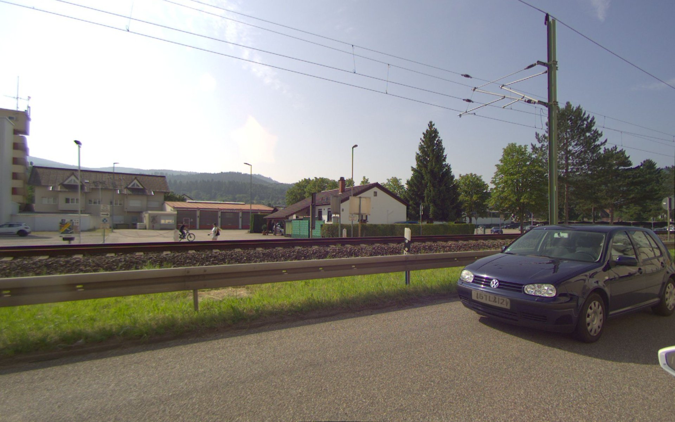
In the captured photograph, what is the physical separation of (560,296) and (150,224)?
6703cm

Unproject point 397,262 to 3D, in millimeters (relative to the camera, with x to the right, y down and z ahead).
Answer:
(1136, 920, 6823)

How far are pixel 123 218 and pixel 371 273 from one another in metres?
79.1

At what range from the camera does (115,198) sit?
249ft

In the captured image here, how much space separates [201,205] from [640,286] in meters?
71.3

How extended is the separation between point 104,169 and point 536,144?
82.3m

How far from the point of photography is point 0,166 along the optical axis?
44.9 m

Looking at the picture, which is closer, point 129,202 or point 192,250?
point 192,250

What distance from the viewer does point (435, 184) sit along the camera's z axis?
41.5 m

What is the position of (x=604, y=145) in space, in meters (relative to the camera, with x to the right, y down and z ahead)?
(40.01, -9.91, 52.35)

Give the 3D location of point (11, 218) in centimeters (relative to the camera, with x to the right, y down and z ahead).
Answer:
(-4611, 72, 4854)

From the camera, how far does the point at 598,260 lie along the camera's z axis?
5.13 metres

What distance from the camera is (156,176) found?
79154 mm

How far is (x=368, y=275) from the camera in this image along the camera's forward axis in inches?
307

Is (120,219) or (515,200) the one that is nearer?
(515,200)

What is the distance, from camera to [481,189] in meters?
50.1

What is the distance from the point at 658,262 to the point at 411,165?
39803mm

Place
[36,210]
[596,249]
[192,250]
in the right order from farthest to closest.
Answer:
[36,210], [192,250], [596,249]

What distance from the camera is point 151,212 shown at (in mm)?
62228

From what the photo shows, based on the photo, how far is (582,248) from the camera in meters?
6.72

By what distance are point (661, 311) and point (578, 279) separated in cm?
248

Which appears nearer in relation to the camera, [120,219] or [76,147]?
[76,147]

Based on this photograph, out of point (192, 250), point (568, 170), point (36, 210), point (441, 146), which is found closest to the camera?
point (192, 250)
